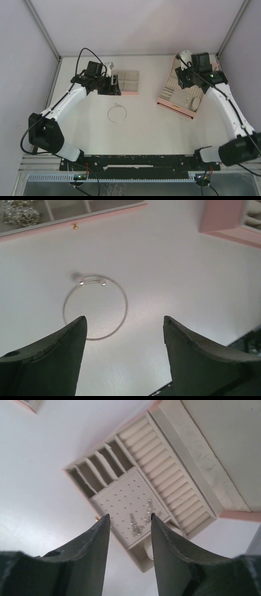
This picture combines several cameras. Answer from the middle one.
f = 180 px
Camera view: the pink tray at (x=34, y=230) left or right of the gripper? left
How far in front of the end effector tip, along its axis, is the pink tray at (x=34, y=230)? 0.126 metres
